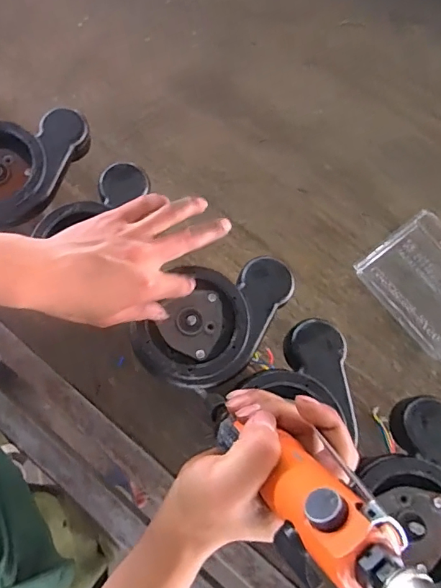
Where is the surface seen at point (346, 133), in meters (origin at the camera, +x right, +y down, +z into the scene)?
(0.200, -0.262, 0.754)

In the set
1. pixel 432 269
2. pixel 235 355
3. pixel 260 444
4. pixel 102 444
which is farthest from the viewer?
pixel 432 269

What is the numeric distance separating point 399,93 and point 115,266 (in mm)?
667

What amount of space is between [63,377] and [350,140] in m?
0.574

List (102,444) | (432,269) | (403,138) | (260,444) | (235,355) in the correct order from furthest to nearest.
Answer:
(403,138) → (432,269) → (102,444) → (235,355) → (260,444)

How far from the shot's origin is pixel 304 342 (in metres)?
0.456

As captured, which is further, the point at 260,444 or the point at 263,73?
the point at 263,73

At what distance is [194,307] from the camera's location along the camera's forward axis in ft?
1.482

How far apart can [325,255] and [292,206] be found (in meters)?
0.088

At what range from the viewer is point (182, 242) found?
0.380 metres

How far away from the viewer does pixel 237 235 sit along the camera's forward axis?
26.20 inches

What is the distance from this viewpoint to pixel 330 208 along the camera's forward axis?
0.710 meters

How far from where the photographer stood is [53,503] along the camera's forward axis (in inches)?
21.36

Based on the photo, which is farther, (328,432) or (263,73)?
(263,73)

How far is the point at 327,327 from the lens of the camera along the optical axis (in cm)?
46.0

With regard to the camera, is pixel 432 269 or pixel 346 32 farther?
pixel 346 32

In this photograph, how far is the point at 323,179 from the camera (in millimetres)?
718

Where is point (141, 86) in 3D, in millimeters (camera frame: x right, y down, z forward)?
(-129, -338, 709)

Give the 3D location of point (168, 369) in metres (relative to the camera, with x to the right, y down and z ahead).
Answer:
(-0.051, 0.070, 0.428)

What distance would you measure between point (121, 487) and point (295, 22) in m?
0.781

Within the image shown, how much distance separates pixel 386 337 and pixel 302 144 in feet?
1.044

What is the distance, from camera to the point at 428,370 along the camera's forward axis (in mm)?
662

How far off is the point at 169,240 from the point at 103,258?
0.193ft
